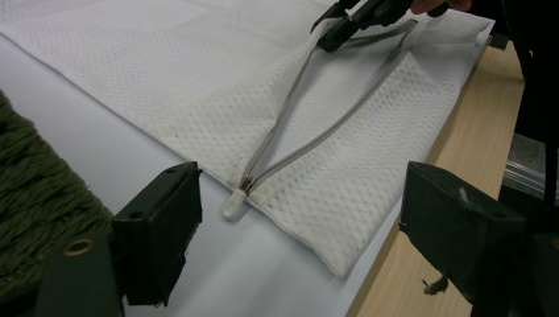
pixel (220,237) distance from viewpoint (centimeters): 17.6
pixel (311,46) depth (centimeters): 30.9
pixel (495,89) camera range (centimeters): 31.6
